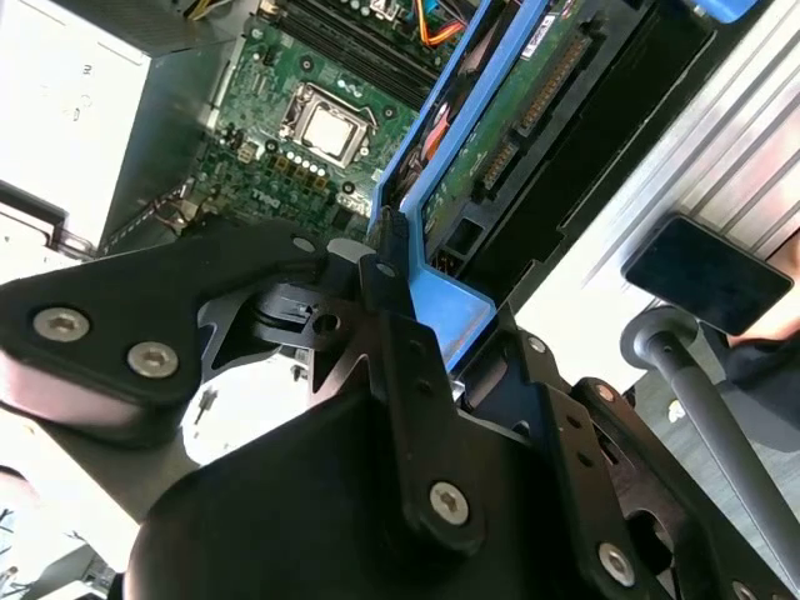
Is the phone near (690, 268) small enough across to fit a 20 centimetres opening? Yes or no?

yes

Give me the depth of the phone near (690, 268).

~48 centimetres

